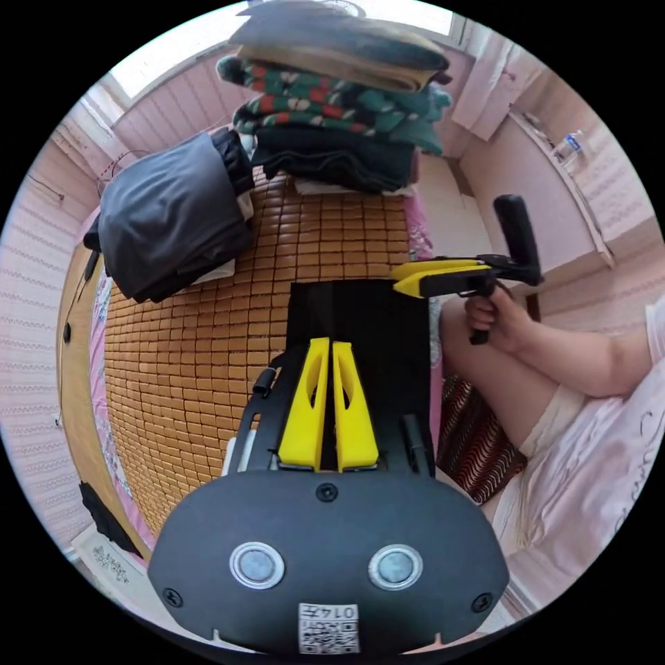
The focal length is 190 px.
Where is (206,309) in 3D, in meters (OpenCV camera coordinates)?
(-0.292, -0.067, 0.386)

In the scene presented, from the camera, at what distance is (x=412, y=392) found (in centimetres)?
34.9

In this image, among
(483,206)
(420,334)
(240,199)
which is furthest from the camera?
(483,206)

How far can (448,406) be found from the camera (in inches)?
27.53

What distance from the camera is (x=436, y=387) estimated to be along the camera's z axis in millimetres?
370

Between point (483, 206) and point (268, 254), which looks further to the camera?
point (483, 206)

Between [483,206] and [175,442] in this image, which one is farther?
[483,206]

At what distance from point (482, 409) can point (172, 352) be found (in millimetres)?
921

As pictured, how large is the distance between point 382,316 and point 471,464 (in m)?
0.546

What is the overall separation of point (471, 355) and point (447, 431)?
1.549 ft

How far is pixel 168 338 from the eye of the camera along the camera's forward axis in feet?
1.267

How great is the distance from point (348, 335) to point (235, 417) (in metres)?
0.292

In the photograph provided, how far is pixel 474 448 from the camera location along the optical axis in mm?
460

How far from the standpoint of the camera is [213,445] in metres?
0.363

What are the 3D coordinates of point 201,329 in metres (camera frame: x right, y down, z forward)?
(-0.304, -0.021, 0.383)

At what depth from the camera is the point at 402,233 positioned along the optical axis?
37.6cm

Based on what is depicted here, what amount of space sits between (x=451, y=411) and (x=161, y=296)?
0.976 meters

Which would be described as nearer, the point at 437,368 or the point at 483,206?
the point at 437,368

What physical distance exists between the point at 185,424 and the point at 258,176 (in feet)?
2.220

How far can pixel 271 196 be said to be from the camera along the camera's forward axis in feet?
1.306

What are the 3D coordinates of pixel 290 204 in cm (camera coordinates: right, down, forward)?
(-10.6, -31.9, 39.4)

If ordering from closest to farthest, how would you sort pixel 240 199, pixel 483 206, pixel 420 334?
pixel 240 199, pixel 420 334, pixel 483 206

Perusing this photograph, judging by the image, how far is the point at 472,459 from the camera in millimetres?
444
